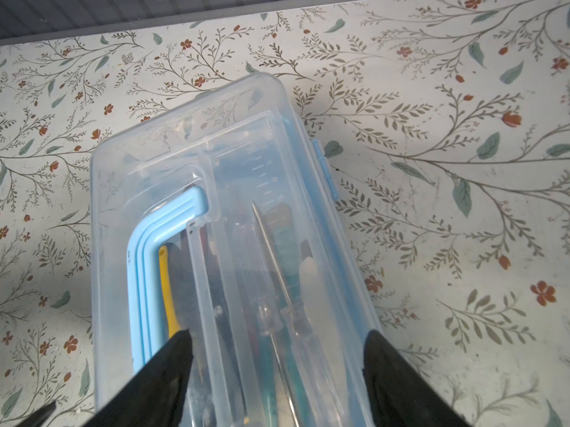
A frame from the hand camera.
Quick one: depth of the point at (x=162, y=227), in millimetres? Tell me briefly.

From the viewpoint of this photo, the point at (x=162, y=227) is 134 mm away.

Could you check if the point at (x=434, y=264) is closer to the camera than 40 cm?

yes

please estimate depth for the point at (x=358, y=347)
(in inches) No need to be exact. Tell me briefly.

Measured from the camera, the point at (x=358, y=347) is 6 in away.

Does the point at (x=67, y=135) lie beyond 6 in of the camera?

yes

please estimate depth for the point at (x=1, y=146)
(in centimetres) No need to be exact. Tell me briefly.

Relative to the camera, the point at (x=1, y=146) sits at a depth of 36 cm.

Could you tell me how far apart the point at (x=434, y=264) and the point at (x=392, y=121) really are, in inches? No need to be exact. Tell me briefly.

The point at (x=434, y=264) and the point at (x=392, y=121) sit about 6 in from each other.

